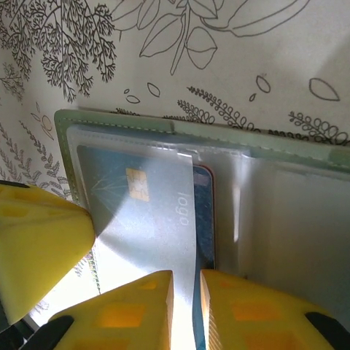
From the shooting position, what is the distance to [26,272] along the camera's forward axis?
9.5 centimetres

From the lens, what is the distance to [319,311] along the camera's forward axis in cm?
6.3

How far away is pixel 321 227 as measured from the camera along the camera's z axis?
0.066 meters

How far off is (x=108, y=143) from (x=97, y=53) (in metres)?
0.031

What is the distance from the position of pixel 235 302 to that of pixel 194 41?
0.066 m

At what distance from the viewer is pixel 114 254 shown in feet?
0.403

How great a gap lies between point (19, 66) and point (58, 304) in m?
0.188

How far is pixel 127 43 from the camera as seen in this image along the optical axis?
0.283ft

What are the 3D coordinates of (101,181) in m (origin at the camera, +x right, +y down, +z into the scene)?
(-0.027, 0.002, 0.106)

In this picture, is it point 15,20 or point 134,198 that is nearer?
point 134,198

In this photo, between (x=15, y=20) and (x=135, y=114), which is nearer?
(x=135, y=114)

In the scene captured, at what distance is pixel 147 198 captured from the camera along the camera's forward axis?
95 mm

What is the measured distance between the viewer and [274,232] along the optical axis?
7.4 cm

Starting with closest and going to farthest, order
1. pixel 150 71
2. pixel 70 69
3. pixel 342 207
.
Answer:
pixel 342 207
pixel 150 71
pixel 70 69

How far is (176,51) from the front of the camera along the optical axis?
7.7cm

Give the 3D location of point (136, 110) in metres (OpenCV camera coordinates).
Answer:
(-0.013, -0.021, 0.094)

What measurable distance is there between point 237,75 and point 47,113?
9.6 centimetres
